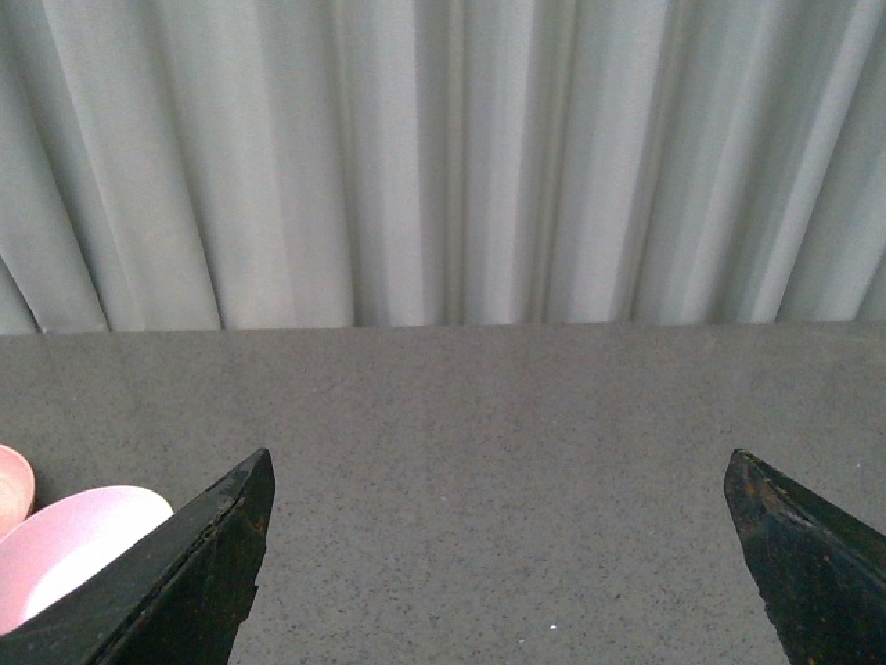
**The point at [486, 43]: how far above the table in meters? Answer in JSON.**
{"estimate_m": 0.332}

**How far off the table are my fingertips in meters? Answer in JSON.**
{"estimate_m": 0.284}

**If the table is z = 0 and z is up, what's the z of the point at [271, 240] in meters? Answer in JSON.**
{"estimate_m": 0.125}

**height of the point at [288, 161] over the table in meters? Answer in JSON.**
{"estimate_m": 0.218}

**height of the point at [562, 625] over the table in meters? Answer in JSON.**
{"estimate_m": 0.000}

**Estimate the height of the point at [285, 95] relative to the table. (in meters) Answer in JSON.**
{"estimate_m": 0.286}

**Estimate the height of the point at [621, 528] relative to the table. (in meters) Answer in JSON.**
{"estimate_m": 0.000}

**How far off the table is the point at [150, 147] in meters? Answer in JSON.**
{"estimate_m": 0.236}

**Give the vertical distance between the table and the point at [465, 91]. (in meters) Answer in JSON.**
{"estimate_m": 0.283}

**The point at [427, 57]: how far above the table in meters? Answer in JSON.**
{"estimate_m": 0.320}

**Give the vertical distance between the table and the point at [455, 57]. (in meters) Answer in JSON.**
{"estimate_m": 0.319}

